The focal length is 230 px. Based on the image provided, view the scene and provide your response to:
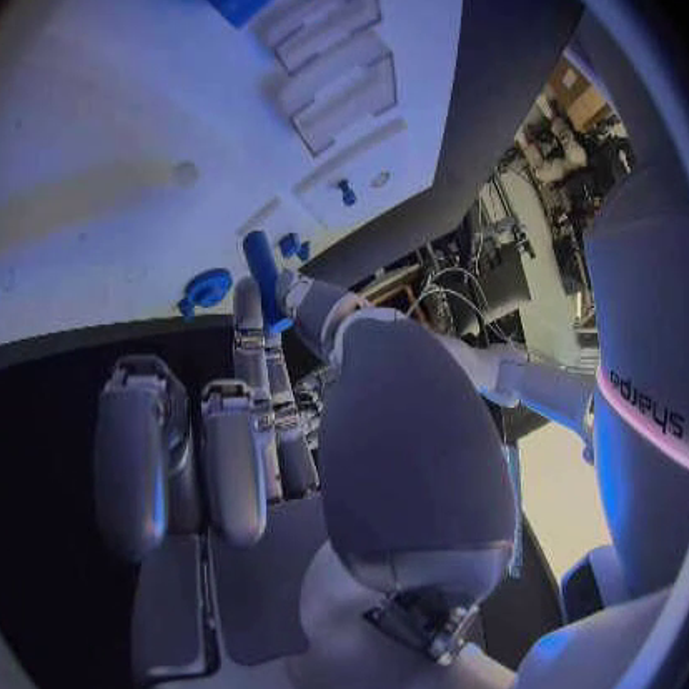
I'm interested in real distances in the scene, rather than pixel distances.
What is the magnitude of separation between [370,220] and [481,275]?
1.415 metres

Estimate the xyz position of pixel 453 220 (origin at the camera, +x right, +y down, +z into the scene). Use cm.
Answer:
(29.5, -26.8, 53.8)

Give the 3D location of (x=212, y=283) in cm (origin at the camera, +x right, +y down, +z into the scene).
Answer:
(-15.6, -6.1, 23.6)

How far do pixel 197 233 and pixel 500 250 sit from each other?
5.627 ft

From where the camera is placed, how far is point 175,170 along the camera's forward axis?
0.334 ft

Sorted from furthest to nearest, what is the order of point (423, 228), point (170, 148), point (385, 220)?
1. point (423, 228)
2. point (385, 220)
3. point (170, 148)

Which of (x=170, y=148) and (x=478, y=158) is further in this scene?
(x=478, y=158)

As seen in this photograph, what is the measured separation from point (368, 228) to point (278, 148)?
238 mm

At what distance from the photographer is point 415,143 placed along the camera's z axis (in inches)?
7.73

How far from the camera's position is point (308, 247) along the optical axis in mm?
287

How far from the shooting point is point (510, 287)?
1.281 metres

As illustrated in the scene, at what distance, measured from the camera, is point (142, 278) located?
6.25 inches

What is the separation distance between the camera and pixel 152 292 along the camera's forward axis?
18.6 centimetres

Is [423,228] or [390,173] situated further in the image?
[423,228]

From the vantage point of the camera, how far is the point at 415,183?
279 mm

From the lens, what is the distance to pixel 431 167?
0.253 meters

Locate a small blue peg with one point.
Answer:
[263, 272]

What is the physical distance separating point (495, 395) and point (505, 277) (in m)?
1.228
